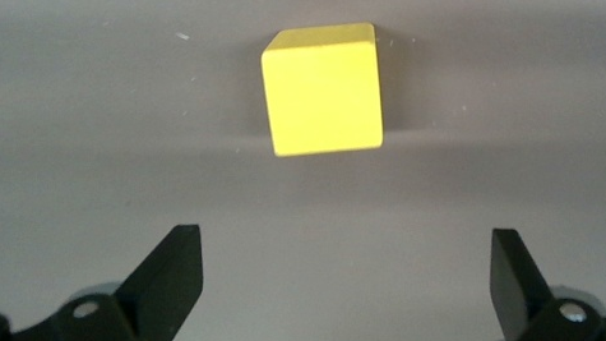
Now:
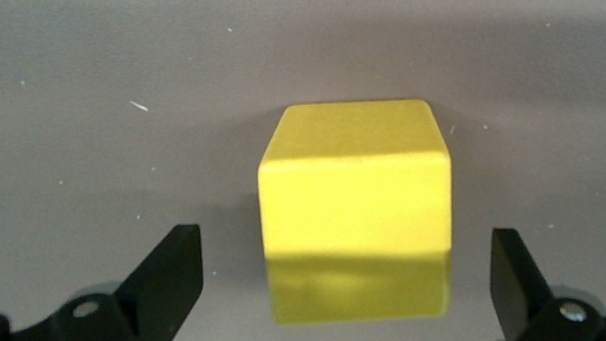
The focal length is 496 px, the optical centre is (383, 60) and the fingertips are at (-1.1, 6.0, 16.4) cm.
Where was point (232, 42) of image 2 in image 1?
out of view
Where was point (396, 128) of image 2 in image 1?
[347, 34]
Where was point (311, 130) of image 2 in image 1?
[294, 38]
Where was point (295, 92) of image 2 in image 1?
[285, 22]
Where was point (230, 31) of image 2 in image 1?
out of view
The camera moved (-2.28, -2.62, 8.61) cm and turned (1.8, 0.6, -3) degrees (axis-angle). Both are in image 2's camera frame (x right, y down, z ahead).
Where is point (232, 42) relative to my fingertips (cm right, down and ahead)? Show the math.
Same point in image 1: out of view, so can't triangulate
Depth by eye ~ 16.6 cm
Right of the camera = (x - centre x) * depth / focal length = (232 - 383) * 16.6 / 496 = -5.1 cm
Down from the camera = (y - centre y) * depth / focal length = (42 - 60) * 16.6 / 496 = -0.6 cm
From the fingertips = (right, down, depth) - fingertips = (-5.1, -0.6, 16.6) - (-1.1, 6.0, 16.4) = (-4.0, -6.6, 0.2) cm
Between the fingers? no
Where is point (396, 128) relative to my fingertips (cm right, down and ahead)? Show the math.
Same point in image 1: (347, 34)
Lens distortion: small
Corrected for the turn = (347, 34) rotated by (-1.8, -0.6, 3) degrees = (343, 48)
Disparity in y = 48 - 128 = -80 px
Pixels from centre = 48 - 60 = -12 px
Depth = (focal length * move down - pixels from centre * move ahead) / disparity = (496 * (-2.62) - (-12) * 8.61) / (-80) = (-1299.52 - (-103.32)) / (-80) = -1196.2 / (-80) = 15.0 cm
Right of the camera = (x - centre x) * depth / focal length = (396 - 383) * 15.0 / 496 = 0.4 cm
Down from the camera = (y - centre y) * depth / focal length = (128 - 60) * 15.0 / 496 = 2.1 cm
From the fingertips = (right, down, depth) - fingertips = (0.4, 2.1, 15.0) - (-1.1, 6.0, 16.4) = (1.5, -3.9, -1.4) cm
Between the fingers? no
